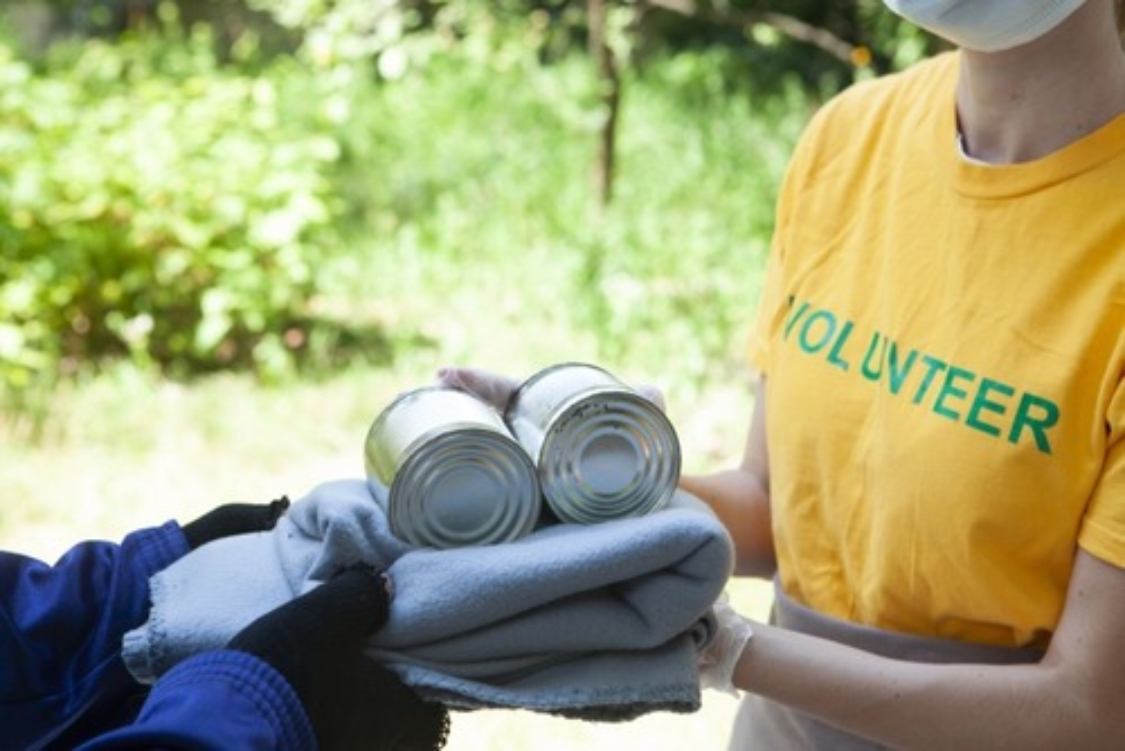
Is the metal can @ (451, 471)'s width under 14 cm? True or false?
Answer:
True.
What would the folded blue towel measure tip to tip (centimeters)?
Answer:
28 cm.
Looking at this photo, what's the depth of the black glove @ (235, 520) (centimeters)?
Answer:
140 cm.
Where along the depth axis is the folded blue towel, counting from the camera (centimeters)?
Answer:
121 cm.
